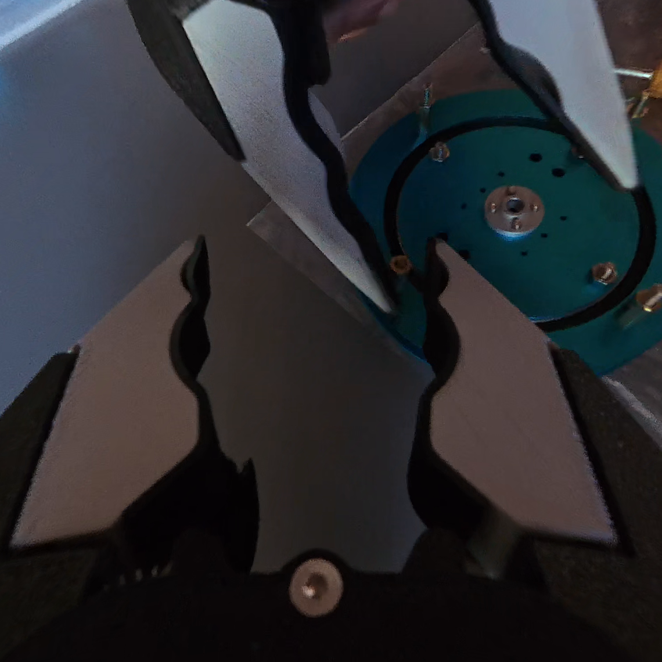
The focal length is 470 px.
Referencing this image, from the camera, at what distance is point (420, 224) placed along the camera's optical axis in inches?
6.61

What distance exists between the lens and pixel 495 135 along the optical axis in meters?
0.17

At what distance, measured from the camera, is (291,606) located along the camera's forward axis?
54 millimetres

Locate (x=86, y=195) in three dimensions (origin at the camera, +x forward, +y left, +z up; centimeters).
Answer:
(22.6, 12.3, 6.9)

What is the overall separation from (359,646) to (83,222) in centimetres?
22.7

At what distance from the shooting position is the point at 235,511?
0.553 feet

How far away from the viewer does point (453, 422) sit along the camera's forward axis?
78 mm

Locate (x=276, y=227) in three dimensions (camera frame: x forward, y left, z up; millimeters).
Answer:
(205, 25, 47)

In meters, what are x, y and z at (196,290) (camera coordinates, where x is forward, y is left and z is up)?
(0.112, 0.033, 0.010)

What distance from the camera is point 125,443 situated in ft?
0.24

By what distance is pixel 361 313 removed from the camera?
0.612 feet

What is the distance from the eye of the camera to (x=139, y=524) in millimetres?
65

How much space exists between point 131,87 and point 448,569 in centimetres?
28.2

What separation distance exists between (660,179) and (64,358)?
18.4cm

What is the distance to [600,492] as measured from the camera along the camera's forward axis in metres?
0.07
